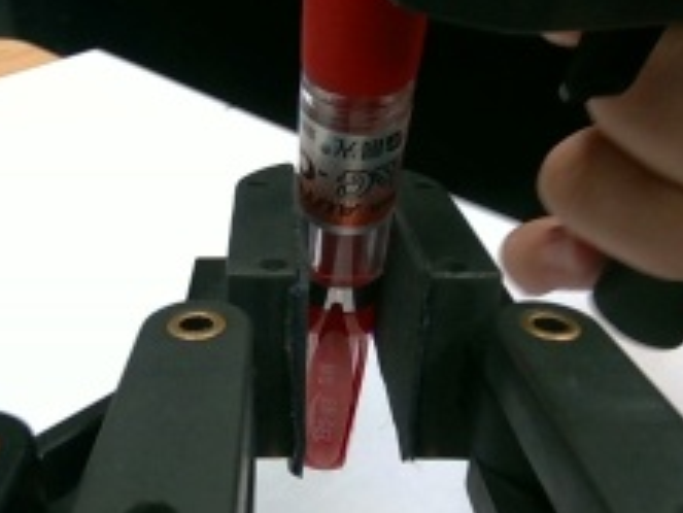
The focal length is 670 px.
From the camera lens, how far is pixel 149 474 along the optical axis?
5.4cm

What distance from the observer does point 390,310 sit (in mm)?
96

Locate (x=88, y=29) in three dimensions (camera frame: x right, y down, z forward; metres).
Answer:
(-0.481, -0.431, 1.233)

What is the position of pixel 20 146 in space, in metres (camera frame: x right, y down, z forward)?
(-0.185, -0.063, 0.371)

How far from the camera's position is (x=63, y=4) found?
4.002ft

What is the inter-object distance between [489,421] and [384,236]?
0.094ft

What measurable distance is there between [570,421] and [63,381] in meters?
0.223

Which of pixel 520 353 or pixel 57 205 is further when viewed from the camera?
pixel 57 205

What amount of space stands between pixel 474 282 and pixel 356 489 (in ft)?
0.575

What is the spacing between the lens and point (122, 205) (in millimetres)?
346

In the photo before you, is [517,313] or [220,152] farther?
[220,152]

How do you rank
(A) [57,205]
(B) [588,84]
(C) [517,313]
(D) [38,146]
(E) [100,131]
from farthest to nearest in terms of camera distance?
(E) [100,131] > (D) [38,146] > (A) [57,205] > (B) [588,84] > (C) [517,313]

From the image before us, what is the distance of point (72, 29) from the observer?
1239 mm

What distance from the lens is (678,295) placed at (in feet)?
0.509

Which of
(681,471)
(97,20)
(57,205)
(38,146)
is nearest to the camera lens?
(681,471)

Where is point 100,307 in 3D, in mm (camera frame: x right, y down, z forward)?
(-104, 22, 281)

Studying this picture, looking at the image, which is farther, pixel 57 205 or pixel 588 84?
pixel 57 205

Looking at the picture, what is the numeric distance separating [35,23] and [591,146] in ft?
4.519

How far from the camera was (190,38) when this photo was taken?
104.8 centimetres

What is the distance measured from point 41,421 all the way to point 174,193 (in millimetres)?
170

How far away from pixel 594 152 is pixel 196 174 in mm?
283

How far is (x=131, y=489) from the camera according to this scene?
52mm

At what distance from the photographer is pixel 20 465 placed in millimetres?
58
